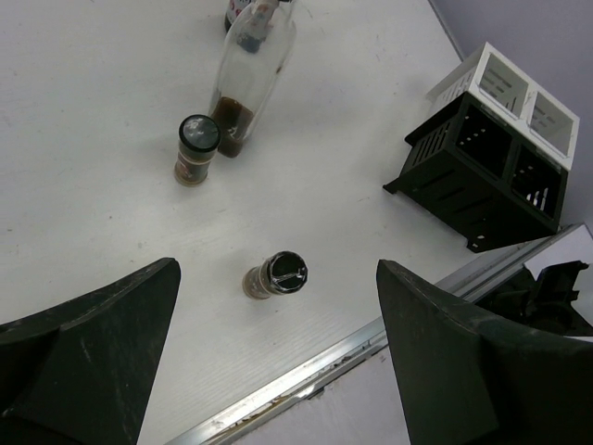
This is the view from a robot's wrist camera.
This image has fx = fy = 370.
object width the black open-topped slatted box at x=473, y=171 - 15.2 centimeters
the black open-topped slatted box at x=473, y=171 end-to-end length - 23.6 centimeters
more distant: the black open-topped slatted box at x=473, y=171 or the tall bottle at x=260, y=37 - the black open-topped slatted box
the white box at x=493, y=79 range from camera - 53.1 centimeters
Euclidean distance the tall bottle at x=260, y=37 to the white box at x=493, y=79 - 40.9 centimeters
